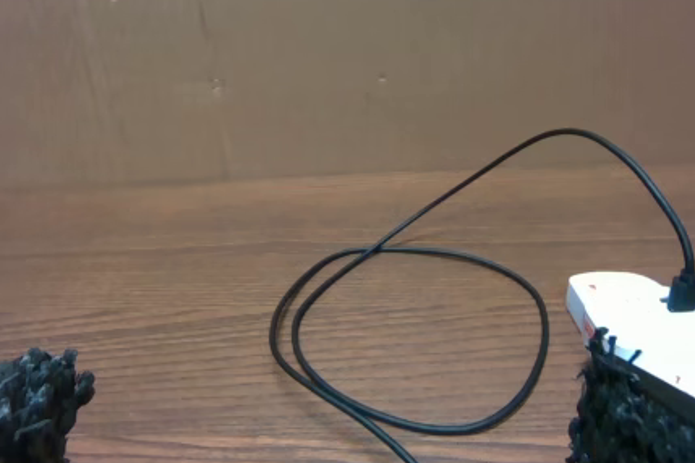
- Tell me the sideways distance I'd have to cover to line up with the socket at 645,310.
- Right 17.9 cm.
- would 9 cm of forward travel leave the gripper short of the socket at 645,310
Answer yes or no.
- Yes.
